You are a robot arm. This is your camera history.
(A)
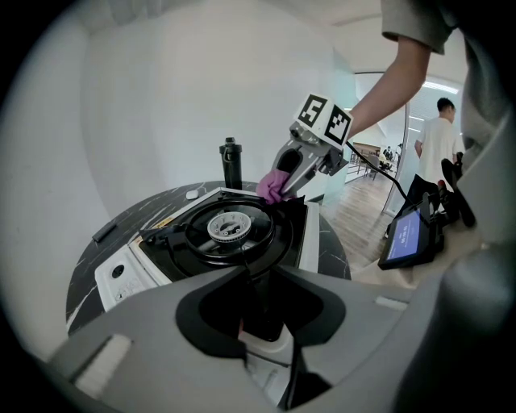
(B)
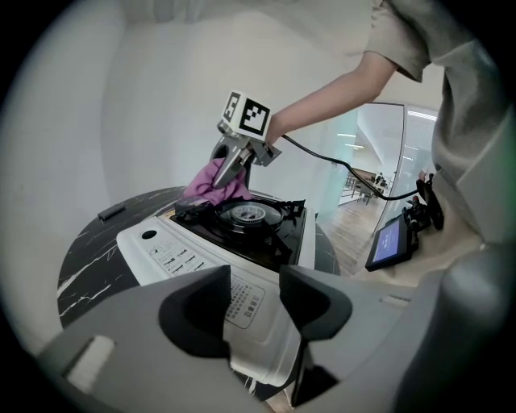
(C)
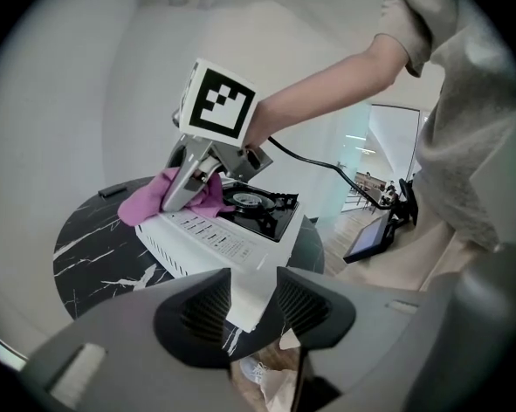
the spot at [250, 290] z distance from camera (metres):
0.109
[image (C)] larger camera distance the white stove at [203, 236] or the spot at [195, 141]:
white stove at [203, 236]
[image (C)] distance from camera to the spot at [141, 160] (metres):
0.711
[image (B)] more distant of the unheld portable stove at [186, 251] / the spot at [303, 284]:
unheld portable stove at [186, 251]
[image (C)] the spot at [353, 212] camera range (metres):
3.314
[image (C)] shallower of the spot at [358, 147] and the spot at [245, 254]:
spot at [245, 254]
